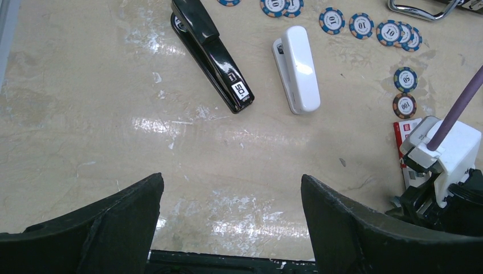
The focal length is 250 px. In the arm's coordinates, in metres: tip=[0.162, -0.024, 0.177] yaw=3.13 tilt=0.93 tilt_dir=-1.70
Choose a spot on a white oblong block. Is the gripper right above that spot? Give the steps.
White oblong block: pixel (299, 68)
Going straight down, the gripper lands at: (217, 167)
Gap right in the image ≈ 0.094 m
Gap up in the image ≈ 0.120 m
Image right, in the arm's axes = (cos(yaw), sin(yaw)) = (cos(3.13), sin(3.13)) = (-1.000, 0.012)
Image up, in the arm's axes = (-sin(yaw), cos(yaw)) = (-0.012, -1.000)
Move = gap right × image right + gap up × image up = 0.094 × (-1.000, 0.012) + 0.120 × (-0.012, -1.000) = (-0.095, -0.119) m
New position = tip + move = (0.162, -0.024) + (-0.095, -0.119) = (0.067, -0.143) m
Length of the move = √((-0.095)² + (-0.119)²) = 0.152 m
Lined up (within 0.02 m)? 0.152 ≥ 0.02, so no
